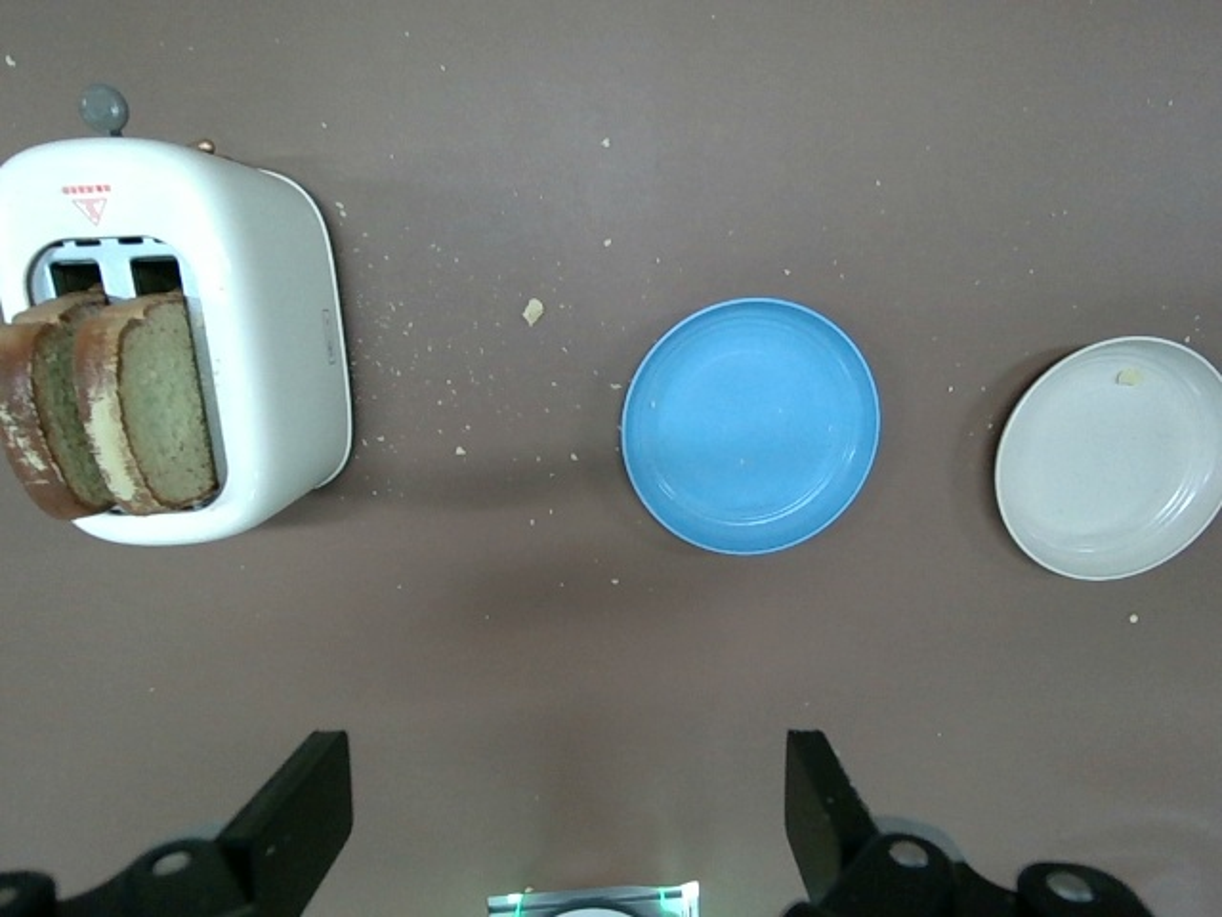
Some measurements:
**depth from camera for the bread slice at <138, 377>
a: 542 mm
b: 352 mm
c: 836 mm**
b

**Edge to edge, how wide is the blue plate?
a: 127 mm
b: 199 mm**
b

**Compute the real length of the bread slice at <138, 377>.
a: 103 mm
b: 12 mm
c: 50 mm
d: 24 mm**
a

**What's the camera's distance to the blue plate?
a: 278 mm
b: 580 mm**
b

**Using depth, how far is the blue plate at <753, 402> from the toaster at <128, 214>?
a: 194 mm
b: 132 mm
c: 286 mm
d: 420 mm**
d

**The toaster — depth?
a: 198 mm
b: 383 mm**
b

